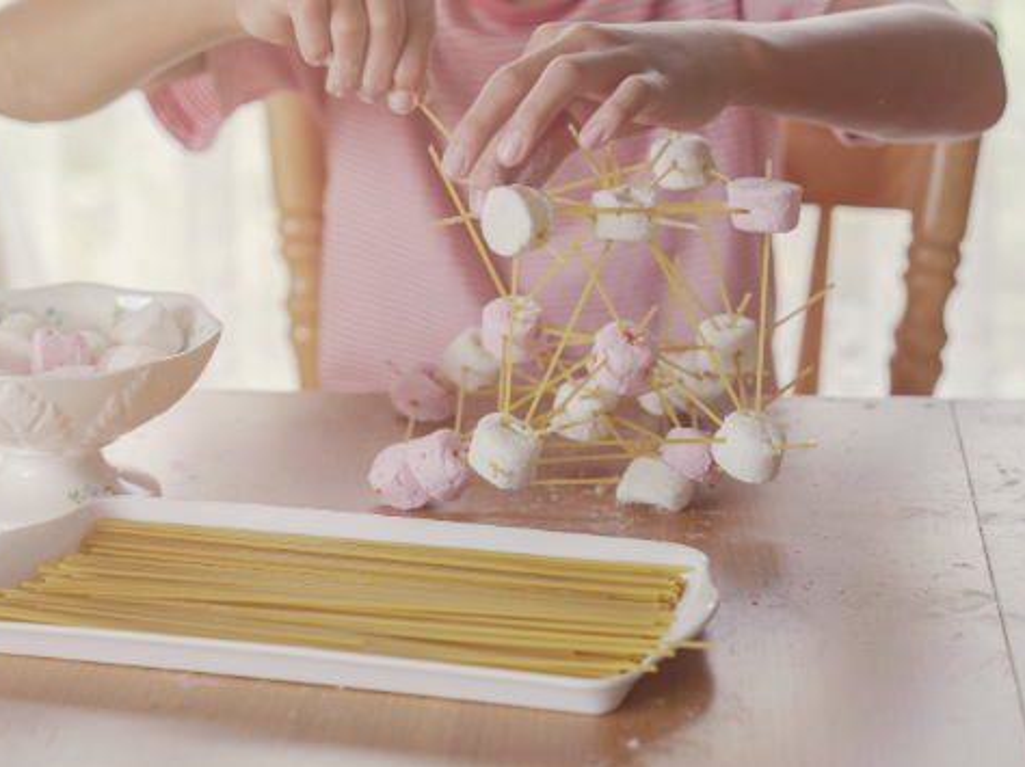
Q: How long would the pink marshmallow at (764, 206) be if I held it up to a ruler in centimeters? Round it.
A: 3
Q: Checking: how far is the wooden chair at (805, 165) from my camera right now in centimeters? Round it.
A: 107
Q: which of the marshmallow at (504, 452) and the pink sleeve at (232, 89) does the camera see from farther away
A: pink sleeve
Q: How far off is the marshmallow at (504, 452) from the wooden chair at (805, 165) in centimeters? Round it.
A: 47
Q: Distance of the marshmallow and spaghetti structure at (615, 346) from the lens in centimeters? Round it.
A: 69
